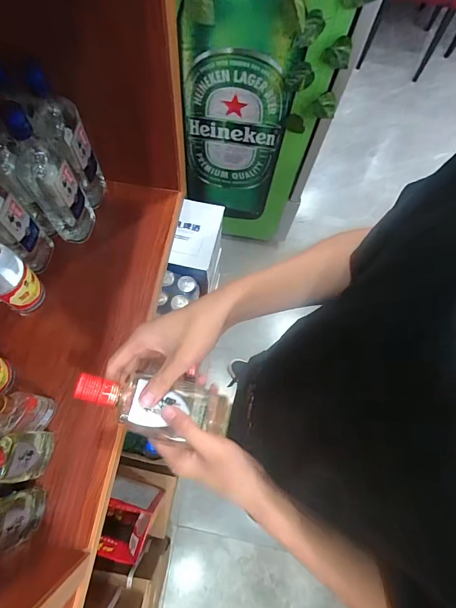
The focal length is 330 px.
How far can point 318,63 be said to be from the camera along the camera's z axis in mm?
960

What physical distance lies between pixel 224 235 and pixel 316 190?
618 millimetres

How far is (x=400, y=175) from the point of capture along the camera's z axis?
2162mm

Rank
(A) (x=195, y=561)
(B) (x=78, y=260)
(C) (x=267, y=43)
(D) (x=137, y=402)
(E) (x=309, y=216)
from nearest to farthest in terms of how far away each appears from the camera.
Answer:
(D) (x=137, y=402), (B) (x=78, y=260), (C) (x=267, y=43), (A) (x=195, y=561), (E) (x=309, y=216)

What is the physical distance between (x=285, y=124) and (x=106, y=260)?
851 millimetres

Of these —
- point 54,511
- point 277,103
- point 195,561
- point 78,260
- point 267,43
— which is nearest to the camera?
point 54,511

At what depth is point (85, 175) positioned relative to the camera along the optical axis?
0.56 meters

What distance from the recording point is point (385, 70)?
230.8cm

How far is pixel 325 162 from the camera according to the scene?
204.1cm

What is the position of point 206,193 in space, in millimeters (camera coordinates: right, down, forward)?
(-103, -490, 1519)

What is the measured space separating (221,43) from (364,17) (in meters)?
0.35

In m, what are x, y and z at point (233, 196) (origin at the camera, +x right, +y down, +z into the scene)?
(0.017, -0.469, 1.514)

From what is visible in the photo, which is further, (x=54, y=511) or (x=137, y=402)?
(x=54, y=511)

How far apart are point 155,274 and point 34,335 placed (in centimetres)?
23.5

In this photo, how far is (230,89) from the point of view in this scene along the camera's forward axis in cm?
107.9

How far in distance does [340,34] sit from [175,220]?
2.263 ft

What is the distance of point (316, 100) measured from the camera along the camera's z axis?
1.05 m

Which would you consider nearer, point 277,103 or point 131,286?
point 131,286

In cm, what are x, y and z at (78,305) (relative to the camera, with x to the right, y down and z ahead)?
(-27.2, 0.4, 57.4)

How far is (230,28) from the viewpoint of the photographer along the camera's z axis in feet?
3.01

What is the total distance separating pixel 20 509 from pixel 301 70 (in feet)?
3.84

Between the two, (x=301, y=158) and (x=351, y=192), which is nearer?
(x=301, y=158)

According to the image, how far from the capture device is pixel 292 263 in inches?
15.32
